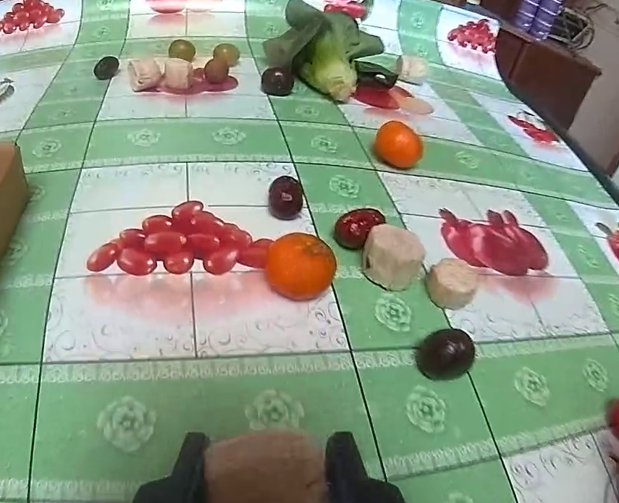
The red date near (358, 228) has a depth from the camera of 0.230 m.
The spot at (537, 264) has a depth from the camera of 0.275 m.
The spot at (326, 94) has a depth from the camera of 0.385 m.
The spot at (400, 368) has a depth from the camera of 0.193 m.
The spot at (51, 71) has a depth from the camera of 0.358 m.
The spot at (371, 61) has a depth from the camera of 0.481 m.
